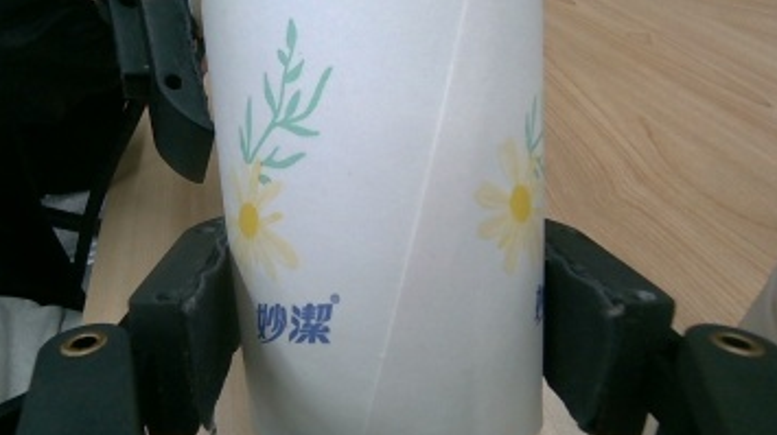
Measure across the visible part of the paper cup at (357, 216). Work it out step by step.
Actual size ≈ 4.9 cm
Edge pixels: (226, 216), (541, 216)
Apparent size = 541 - 226 = 315 px
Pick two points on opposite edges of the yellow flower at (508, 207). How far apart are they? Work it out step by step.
Actual size ≈ 1.9 cm
Edge pixels: (504, 143), (513, 269)
Apparent size = √((513 - 504)² + (269 - 143)²) = 126 px
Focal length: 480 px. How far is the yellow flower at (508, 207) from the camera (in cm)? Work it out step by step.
Depth = focal length × actual size / apparent size = 480 × 1.9 / 126 = 7.2 cm
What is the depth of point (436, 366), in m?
0.067
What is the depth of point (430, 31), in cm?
6.0
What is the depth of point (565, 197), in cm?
25.3
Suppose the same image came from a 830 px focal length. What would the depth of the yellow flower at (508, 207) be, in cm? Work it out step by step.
Depth = focal length × actual size / apparent size = 830 × 1.9 / 126 = 12.5 cm
